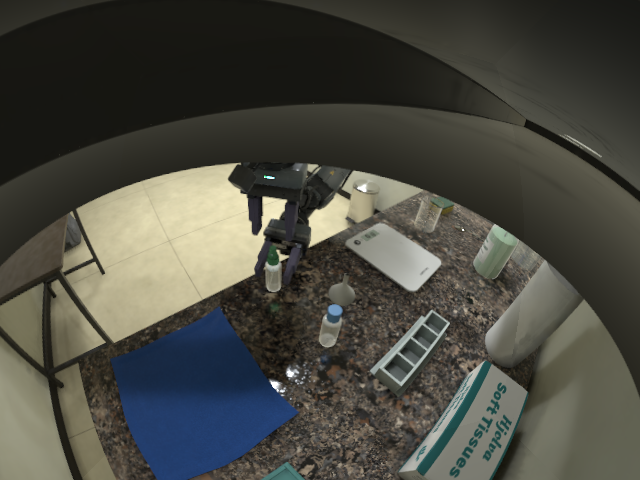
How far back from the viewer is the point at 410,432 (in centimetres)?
31.6

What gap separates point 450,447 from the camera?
239mm

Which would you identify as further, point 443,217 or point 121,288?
point 121,288

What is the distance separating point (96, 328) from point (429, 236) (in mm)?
1515

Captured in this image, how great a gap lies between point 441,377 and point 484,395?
104 mm

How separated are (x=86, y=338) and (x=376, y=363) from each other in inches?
70.04

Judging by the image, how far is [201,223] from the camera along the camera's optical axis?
7.107ft

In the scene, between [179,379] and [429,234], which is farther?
[429,234]

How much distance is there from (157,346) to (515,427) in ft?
2.030

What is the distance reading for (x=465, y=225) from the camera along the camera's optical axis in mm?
841

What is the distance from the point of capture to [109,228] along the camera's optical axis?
1946 millimetres

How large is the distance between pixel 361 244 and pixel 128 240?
2161mm

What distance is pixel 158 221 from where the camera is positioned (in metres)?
2.119

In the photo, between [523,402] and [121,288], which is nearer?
[523,402]

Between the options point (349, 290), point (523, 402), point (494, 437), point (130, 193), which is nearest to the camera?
point (494, 437)

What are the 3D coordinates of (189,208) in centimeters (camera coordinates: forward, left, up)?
(233.5, 128.9, 31.1)

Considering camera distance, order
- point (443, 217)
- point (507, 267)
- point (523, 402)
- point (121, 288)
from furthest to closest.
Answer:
point (121, 288), point (443, 217), point (507, 267), point (523, 402)

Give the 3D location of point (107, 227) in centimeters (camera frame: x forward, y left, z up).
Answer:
(195.3, 208.5, 12.3)

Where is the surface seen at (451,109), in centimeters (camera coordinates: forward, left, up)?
(8.8, -5.4, 5.4)

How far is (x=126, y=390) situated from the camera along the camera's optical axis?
29.7cm

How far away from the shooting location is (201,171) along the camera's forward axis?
9.900ft

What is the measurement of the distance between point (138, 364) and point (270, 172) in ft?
1.310

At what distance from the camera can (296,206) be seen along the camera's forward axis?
0.403 meters
